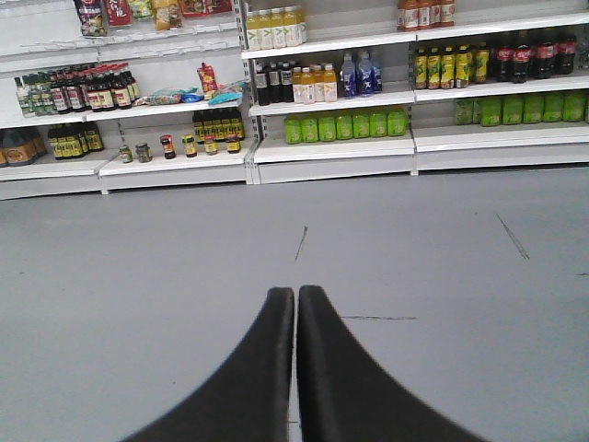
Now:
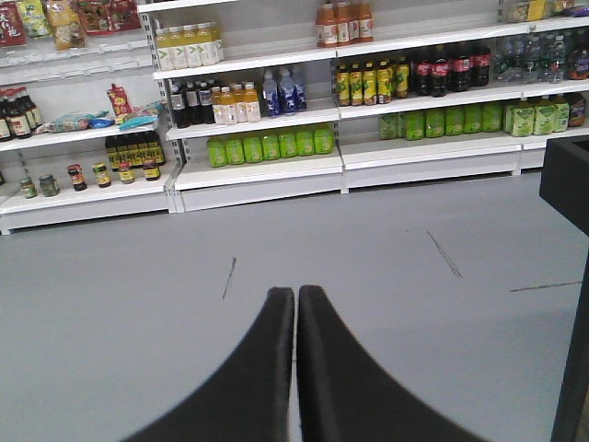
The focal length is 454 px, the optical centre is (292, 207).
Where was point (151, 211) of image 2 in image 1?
[230, 181]
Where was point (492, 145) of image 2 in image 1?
[572, 135]
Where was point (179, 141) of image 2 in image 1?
[258, 118]
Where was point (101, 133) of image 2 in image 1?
[191, 108]
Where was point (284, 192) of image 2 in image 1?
[355, 171]
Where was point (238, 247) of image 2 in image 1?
[309, 217]
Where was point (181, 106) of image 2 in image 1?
[264, 85]
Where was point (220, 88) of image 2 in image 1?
[301, 69]
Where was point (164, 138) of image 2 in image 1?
[245, 114]
